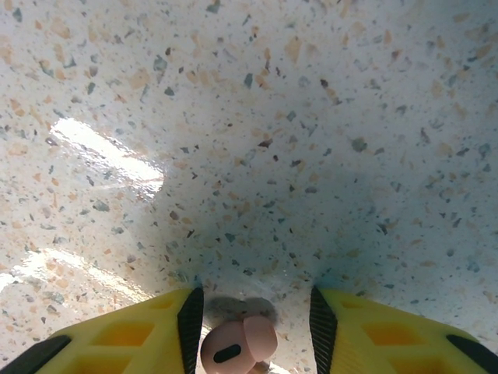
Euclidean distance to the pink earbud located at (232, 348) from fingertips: 14 millimeters
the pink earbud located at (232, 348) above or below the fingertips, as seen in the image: below
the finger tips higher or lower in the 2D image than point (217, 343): higher
